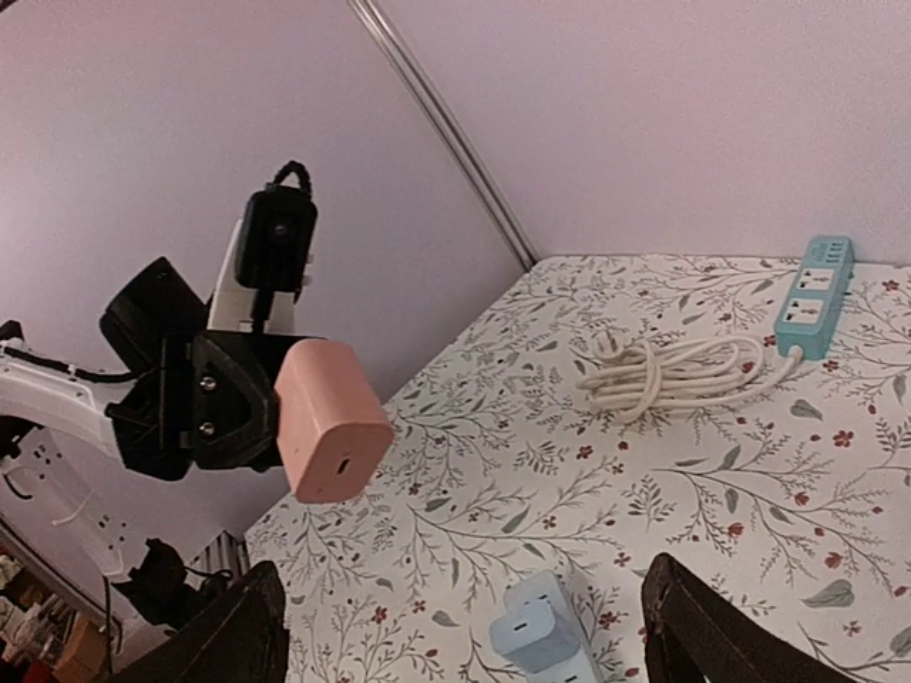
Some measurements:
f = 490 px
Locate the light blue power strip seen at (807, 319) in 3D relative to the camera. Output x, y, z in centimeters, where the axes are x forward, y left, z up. 35.1, -30.8, 1.7
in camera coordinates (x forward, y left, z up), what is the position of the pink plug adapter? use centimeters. 13.9, 3.7, -2.6
